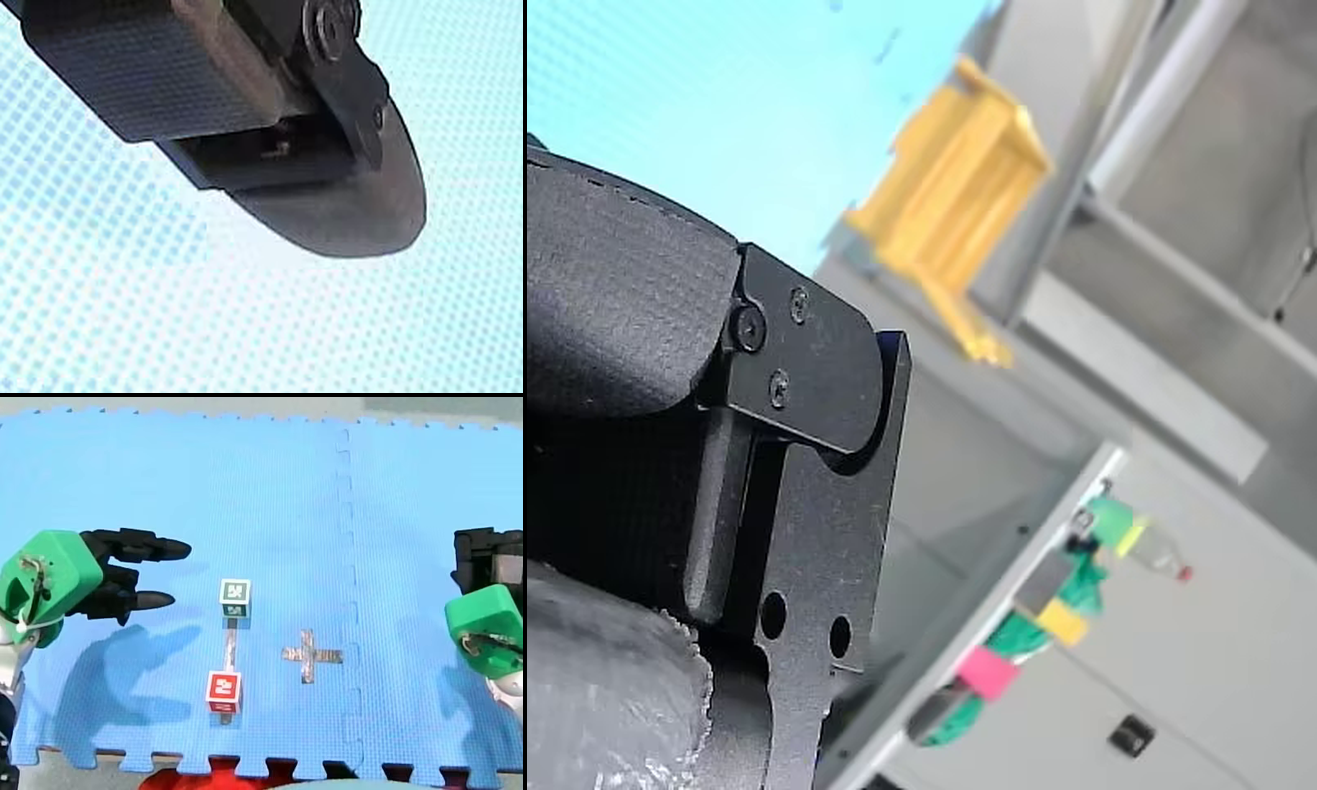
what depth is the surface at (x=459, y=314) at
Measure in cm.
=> 31.5
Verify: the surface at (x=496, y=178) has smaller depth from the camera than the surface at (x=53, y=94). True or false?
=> false
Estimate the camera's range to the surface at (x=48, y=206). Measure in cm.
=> 25.0
